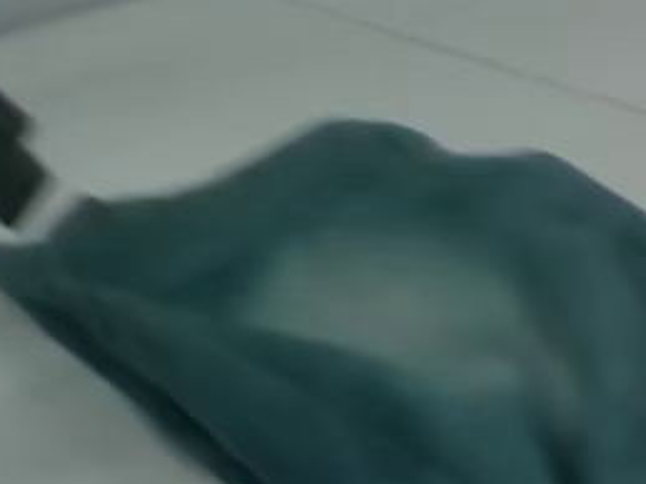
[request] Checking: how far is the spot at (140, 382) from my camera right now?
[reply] roughly 528mm
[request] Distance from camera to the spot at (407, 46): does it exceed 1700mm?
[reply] no
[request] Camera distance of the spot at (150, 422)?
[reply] roughly 504mm
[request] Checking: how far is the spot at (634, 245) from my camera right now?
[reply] roughly 545mm
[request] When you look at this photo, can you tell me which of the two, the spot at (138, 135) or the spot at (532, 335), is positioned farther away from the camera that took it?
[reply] the spot at (138, 135)
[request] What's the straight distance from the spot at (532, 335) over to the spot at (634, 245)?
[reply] roughly 56mm
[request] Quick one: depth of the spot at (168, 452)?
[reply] roughly 486mm
